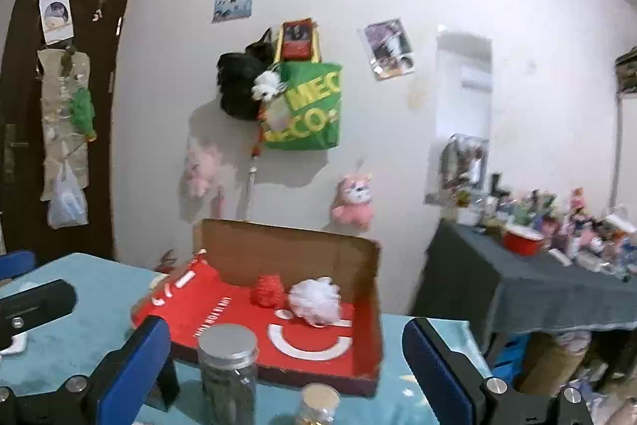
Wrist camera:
Relative to the camera, the metal lid sits at a depth of 10.6 inches.
Measured across, the red pompom comes to 2.6 inches.
The estimated depth of the cardboard box from the camera is 22.7 inches.
